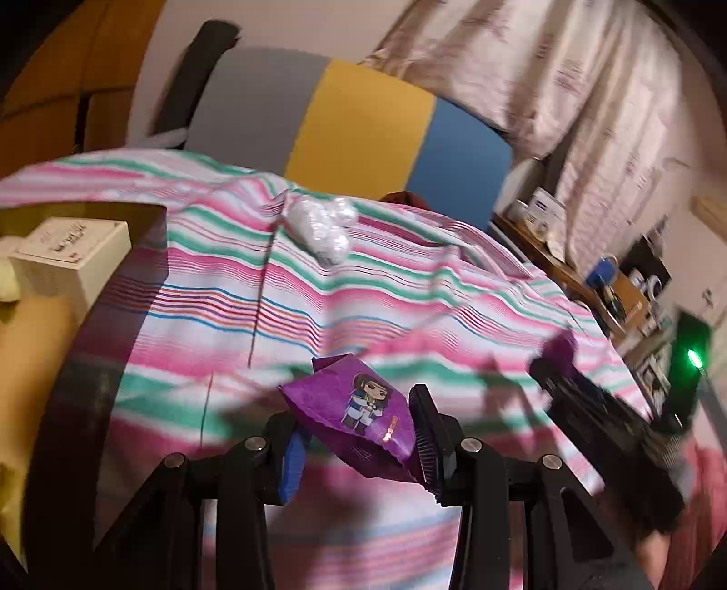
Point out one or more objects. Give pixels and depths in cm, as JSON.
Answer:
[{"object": "striped bedspread", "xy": [363, 290], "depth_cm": 24.7}, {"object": "cartoon-printed packet", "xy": [358, 408], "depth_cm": 8.4}]

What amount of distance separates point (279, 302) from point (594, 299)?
142.7 cm

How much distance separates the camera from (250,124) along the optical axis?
656 mm

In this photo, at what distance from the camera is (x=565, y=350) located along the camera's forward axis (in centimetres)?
17.4

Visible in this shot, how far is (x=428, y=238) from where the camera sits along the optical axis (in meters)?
0.394

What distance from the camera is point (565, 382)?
0.152 m

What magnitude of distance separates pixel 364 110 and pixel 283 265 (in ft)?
2.522

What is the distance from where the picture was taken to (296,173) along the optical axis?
76.4cm

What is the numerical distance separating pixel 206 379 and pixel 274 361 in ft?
0.145

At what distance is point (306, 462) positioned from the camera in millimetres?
121

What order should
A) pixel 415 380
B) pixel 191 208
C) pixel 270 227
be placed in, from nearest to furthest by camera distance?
pixel 415 380
pixel 191 208
pixel 270 227

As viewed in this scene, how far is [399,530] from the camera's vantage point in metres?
0.106

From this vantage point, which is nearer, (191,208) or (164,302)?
(164,302)

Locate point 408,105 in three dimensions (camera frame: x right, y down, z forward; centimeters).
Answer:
(15.4, -69.2, 70.4)

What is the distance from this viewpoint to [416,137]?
0.755m

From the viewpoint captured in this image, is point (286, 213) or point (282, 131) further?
point (282, 131)

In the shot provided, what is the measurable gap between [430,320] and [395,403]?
0.486 ft

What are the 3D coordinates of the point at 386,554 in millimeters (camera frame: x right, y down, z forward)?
(12, 111, 95)
